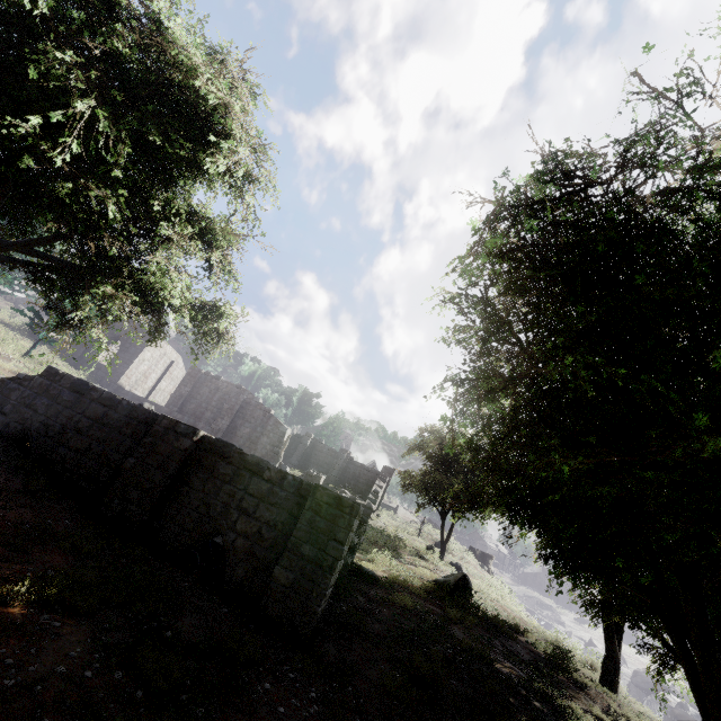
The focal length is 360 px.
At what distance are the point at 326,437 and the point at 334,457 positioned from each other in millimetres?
17876

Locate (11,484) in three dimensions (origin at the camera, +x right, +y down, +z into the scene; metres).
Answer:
(-8.18, 2.92, 8.45)

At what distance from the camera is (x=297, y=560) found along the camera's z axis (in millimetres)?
8578

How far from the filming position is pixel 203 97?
6387 mm

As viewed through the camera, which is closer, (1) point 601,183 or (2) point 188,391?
(1) point 601,183

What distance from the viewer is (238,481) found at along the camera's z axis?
9.80 meters

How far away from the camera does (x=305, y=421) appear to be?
74.9 metres

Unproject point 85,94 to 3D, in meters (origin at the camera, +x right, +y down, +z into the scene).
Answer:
(-4.70, -4.55, 6.15)

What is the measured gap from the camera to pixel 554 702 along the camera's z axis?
8.53m

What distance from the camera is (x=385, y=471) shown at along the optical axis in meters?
37.8

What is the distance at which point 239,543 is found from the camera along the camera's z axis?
29.9 ft

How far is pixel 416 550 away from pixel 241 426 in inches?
680

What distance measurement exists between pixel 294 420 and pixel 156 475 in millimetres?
66320

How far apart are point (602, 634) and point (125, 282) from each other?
282 ft

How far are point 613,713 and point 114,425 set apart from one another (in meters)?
16.8

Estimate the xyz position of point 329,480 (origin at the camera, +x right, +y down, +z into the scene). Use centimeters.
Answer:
(-321, 1244, 3738)

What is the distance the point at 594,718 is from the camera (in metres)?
9.77

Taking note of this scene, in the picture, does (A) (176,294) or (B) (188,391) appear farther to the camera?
(B) (188,391)

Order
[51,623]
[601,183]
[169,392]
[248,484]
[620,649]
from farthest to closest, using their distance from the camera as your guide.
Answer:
[169,392], [620,649], [248,484], [51,623], [601,183]

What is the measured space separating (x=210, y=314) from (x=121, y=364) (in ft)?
93.7

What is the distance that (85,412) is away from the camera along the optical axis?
35.7 feet

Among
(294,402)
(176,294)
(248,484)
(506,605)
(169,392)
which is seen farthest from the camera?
(294,402)

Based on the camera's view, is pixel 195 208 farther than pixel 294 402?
No
